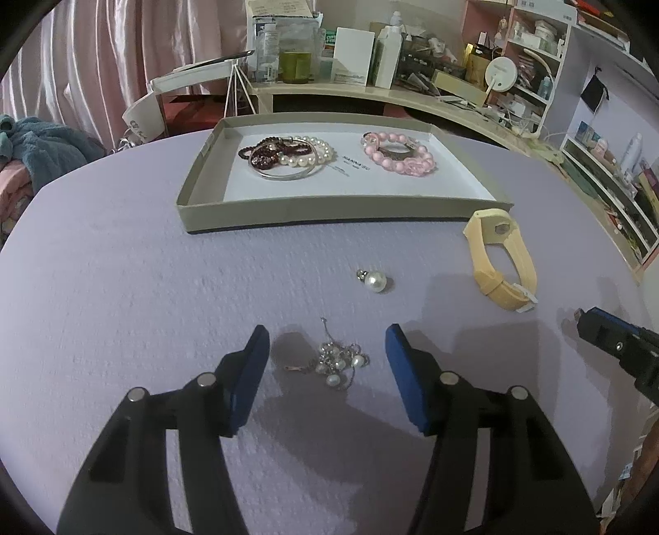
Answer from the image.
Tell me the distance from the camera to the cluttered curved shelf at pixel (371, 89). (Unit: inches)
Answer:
23.5 inches.
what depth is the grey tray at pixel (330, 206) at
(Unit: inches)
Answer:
6.8 inches.
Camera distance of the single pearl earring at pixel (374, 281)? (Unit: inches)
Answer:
5.9 inches.
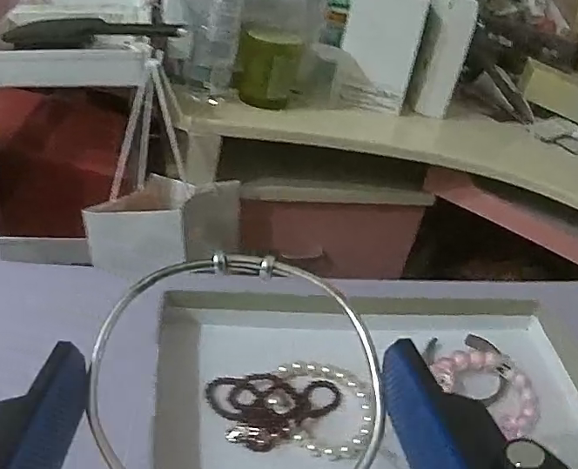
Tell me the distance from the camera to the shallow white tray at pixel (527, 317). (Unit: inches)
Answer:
15.8 inches.
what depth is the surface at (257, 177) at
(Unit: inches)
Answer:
28.5 inches.
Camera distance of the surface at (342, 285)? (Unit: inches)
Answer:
15.8 inches.
